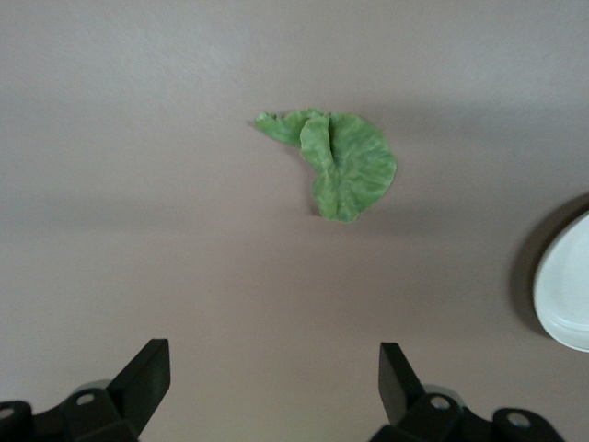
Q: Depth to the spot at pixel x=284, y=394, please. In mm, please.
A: 477 millimeters
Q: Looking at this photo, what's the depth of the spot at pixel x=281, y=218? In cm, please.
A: 38.8 centimeters
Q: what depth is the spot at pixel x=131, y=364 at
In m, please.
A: 0.126 meters
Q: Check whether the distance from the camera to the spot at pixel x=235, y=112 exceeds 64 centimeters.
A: no
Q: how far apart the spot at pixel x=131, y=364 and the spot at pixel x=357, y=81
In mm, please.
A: 305 millimeters
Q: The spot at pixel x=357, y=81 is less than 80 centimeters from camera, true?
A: yes
